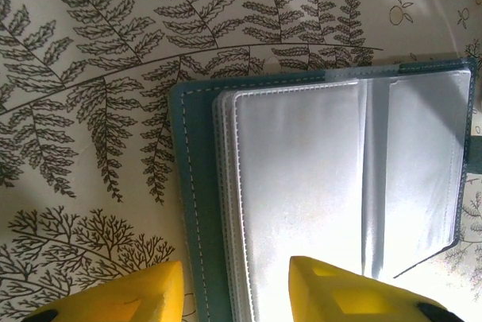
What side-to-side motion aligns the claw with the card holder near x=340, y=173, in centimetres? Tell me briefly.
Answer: About 4.0 centimetres to the right, I think.
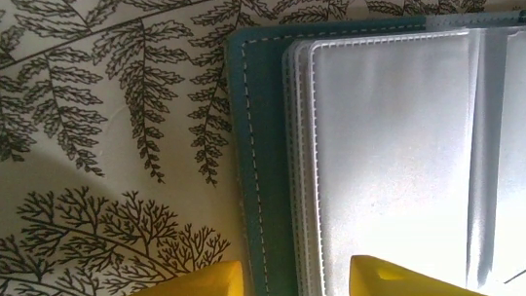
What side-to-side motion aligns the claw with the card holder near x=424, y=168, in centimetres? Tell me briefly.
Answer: About 3.7 centimetres to the right, I think.
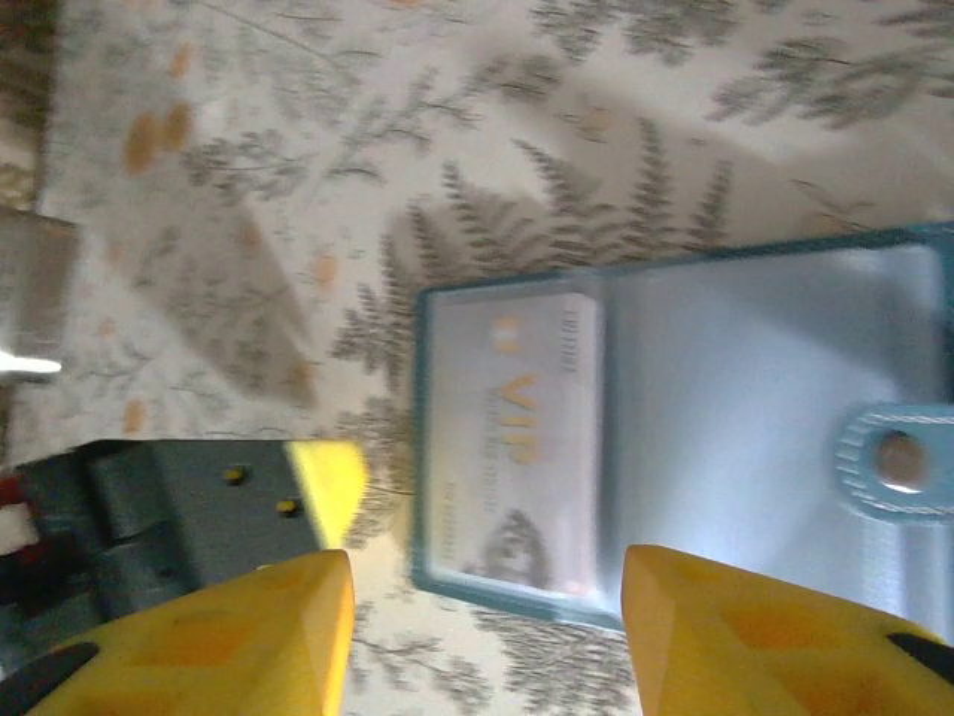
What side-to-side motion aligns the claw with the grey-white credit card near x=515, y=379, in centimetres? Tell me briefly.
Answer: About 1.0 centimetres to the right, I think.
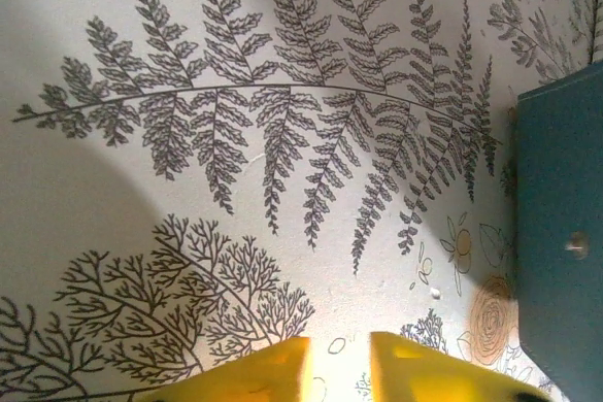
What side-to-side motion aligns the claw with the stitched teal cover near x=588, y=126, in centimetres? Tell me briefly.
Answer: About 7.5 centimetres to the right, I think.
